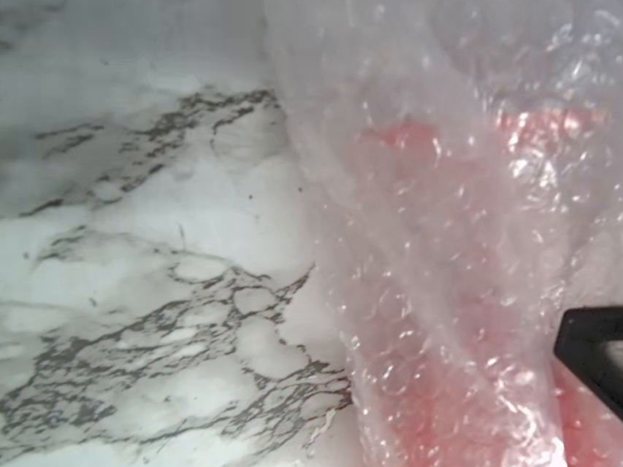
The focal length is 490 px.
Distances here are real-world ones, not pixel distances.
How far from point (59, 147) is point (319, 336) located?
8.7 centimetres

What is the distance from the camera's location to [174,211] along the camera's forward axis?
0.523ft

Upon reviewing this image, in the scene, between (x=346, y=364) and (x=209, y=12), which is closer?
(x=209, y=12)

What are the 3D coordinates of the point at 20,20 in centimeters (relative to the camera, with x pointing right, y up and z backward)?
(-6.5, 4.6, -14.7)

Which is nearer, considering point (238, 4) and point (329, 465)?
point (238, 4)

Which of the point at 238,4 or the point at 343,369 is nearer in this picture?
the point at 238,4

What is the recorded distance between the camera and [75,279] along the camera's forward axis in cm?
15.5

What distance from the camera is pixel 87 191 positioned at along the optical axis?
154mm

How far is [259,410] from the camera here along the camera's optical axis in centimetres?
17.2

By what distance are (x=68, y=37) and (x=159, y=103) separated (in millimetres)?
23

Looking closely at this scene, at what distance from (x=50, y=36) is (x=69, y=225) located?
0.043 meters

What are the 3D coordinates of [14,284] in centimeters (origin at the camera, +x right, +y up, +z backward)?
(-7.2, -1.4, -15.2)

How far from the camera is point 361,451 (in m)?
0.183

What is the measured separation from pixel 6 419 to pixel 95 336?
0.028 meters

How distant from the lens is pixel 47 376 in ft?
0.510

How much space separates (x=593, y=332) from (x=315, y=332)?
0.093m

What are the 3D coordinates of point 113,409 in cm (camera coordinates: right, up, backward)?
(-5.5, -4.9, -16.0)

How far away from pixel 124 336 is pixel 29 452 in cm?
3.7

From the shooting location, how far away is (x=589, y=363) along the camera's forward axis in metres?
0.118

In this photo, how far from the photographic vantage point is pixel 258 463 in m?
0.173

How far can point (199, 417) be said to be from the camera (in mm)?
167
